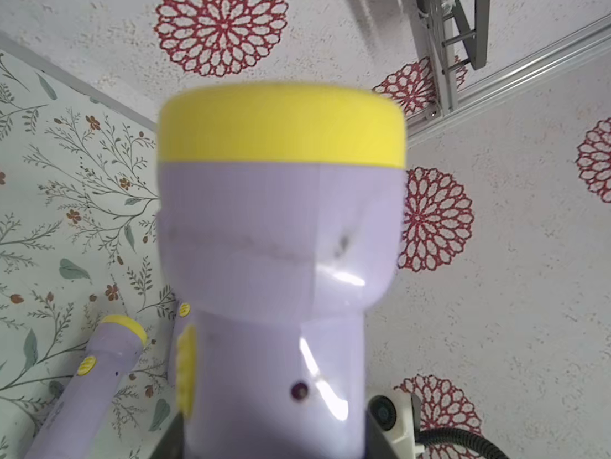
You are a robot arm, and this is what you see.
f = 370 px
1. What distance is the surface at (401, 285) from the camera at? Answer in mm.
about 777 mm
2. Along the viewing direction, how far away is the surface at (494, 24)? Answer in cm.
about 58.7 cm
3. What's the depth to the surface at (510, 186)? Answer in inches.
about 28.4 in
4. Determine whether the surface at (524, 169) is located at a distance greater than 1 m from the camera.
no
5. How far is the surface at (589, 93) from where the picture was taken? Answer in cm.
about 69.0 cm
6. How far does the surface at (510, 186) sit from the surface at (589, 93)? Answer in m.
about 0.196 m
